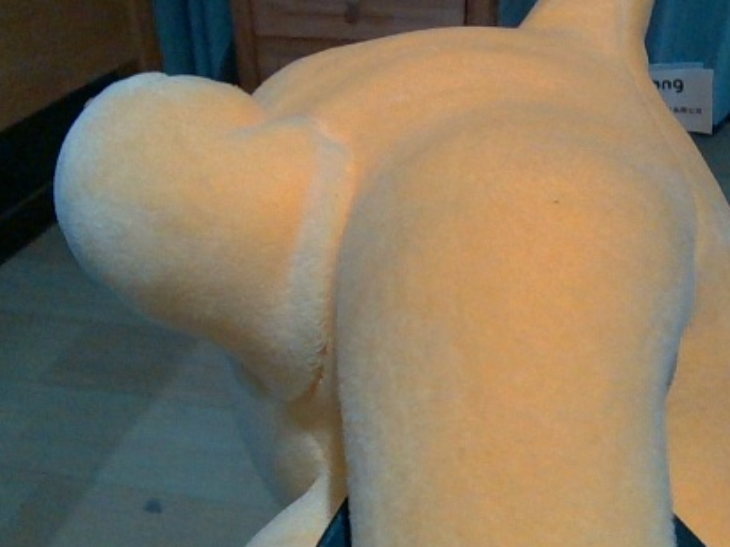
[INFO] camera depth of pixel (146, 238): 10.4 cm
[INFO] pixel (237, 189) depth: 10.3 cm
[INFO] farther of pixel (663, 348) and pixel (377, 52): pixel (377, 52)
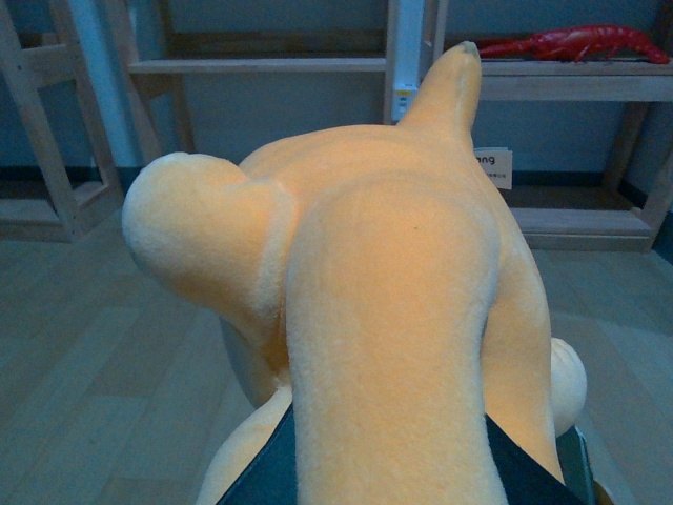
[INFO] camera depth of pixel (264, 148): 13.6 cm
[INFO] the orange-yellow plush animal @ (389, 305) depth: 6.3 cm
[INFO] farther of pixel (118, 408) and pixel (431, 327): pixel (118, 408)
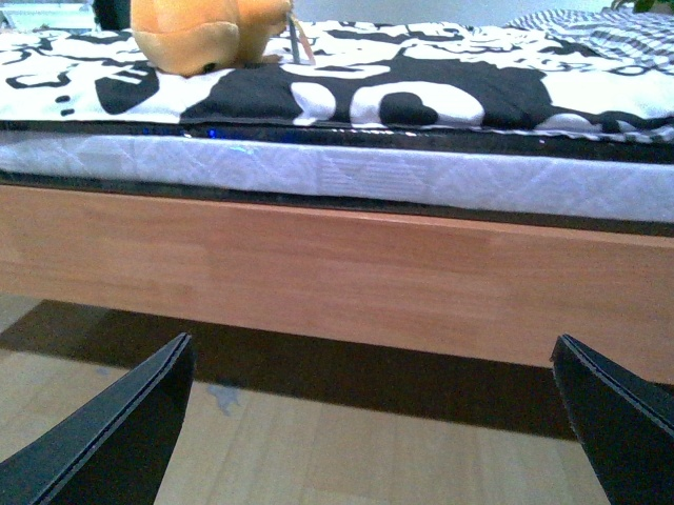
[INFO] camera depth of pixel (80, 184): 43.8 cm
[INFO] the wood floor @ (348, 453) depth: 65.5 cm
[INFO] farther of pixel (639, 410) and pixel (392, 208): pixel (392, 208)
